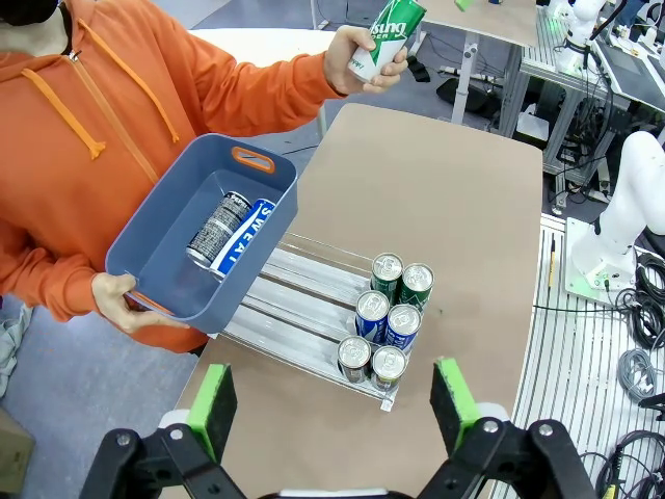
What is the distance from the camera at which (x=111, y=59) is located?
431 millimetres

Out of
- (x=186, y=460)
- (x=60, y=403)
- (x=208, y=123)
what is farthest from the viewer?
(x=60, y=403)

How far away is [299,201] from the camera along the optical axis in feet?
2.87

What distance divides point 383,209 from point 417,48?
2.65 m

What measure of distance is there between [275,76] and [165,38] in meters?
0.21

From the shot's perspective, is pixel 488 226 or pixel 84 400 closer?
pixel 488 226

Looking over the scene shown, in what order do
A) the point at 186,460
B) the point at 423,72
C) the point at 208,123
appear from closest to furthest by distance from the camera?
the point at 186,460
the point at 208,123
the point at 423,72

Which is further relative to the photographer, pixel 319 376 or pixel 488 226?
pixel 488 226

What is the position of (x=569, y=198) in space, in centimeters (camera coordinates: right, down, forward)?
(141.8, -32.2, 192.4)

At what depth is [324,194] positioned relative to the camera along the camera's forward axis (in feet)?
2.88

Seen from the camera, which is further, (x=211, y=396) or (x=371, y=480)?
(x=371, y=480)

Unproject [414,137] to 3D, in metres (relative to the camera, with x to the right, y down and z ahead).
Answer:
(0.217, -0.310, 0.970)

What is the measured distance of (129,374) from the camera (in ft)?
5.09

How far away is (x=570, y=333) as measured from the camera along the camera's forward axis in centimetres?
77.8

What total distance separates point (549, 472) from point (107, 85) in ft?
1.97

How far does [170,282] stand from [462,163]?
74.3 cm

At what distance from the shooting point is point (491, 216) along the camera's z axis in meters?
0.82

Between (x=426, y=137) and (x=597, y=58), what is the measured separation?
1.28 meters

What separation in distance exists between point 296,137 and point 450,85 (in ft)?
3.87

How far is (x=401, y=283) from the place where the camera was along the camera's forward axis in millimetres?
616

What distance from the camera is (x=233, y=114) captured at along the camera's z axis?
632 mm

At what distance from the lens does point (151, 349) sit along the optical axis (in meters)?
1.62

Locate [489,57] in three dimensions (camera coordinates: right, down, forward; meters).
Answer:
(1.393, -1.736, 2.831)
